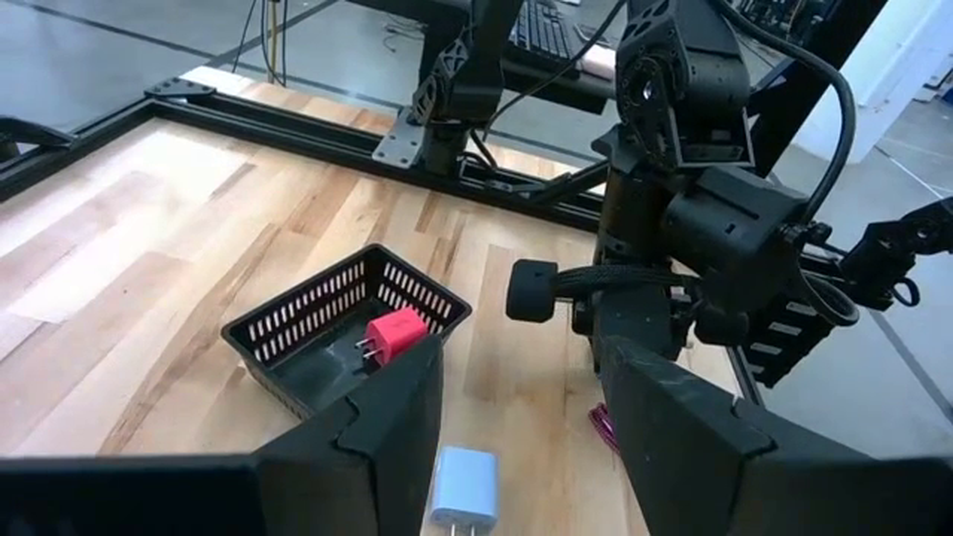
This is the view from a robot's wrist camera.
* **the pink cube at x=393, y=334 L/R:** Left.
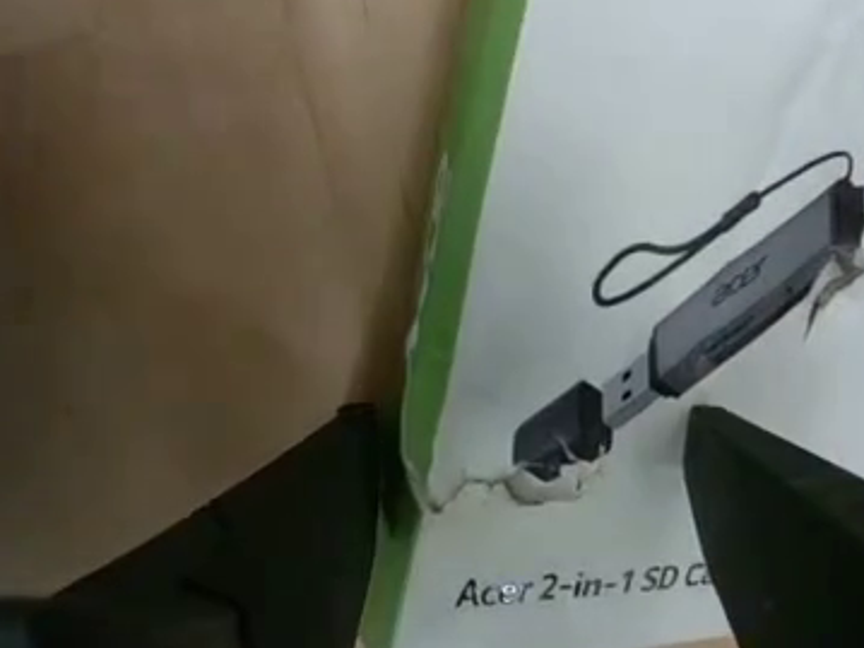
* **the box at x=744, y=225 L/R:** Right.
